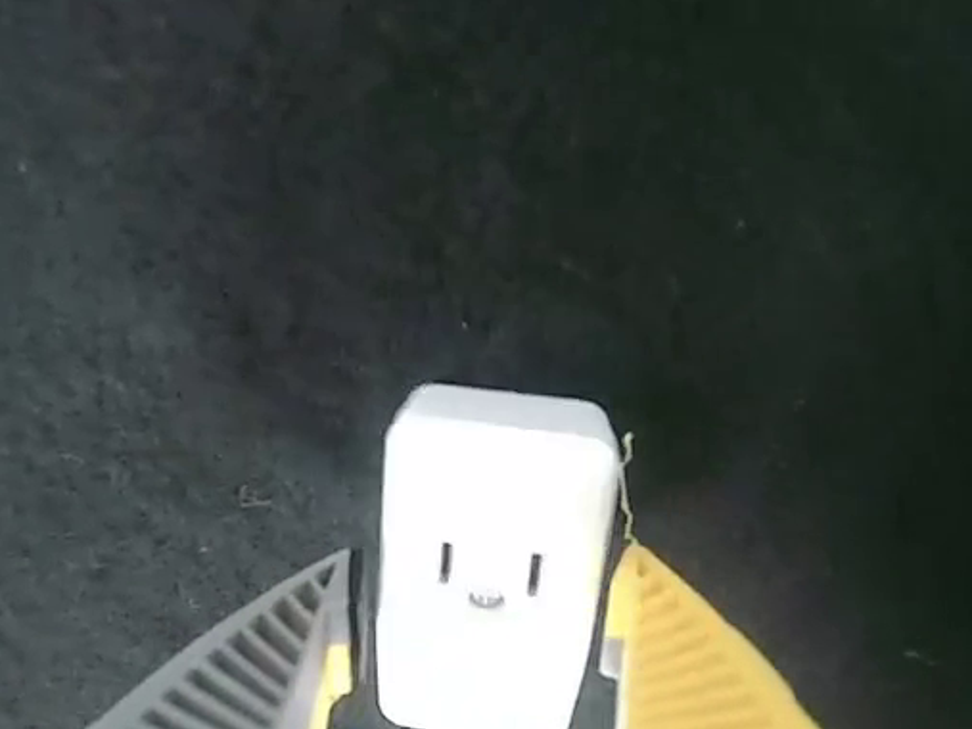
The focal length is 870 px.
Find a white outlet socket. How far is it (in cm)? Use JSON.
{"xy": [499, 505], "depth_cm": 10.8}
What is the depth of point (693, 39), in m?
0.117
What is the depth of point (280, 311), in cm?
13.8
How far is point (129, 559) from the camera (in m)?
0.156
